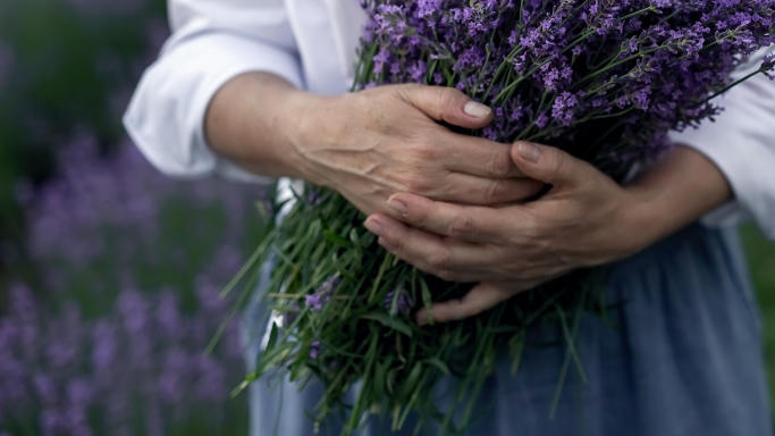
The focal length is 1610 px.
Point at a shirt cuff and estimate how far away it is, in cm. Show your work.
Location: (191, 98)
Endpoints: (145, 157), (252, 39)
Size in the image = √((252 − 145)² + (157 − 39)²) = 159 px
Physical size ≈ 11.4 cm
Depth = focal length × physical size ÷ size in the image = 1610 × 11.4 ÷ 159 = 115.4 cm
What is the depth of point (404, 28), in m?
0.990
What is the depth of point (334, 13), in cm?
113.2
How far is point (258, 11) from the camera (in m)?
1.168
